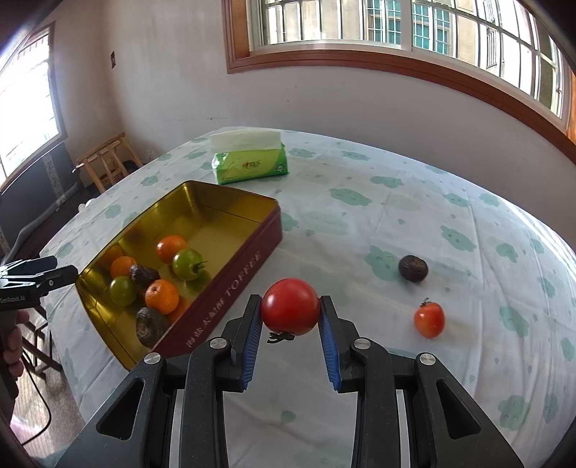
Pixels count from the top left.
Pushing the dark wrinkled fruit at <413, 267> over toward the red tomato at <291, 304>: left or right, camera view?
Left
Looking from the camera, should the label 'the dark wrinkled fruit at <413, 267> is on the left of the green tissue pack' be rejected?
Yes
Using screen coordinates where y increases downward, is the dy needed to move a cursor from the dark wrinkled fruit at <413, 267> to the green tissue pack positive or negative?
Negative
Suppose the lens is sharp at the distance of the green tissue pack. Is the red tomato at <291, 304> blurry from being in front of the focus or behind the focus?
In front of the focus
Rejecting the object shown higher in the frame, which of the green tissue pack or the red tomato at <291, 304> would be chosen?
The red tomato
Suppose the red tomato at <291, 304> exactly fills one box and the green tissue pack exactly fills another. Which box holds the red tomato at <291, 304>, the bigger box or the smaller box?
The smaller box
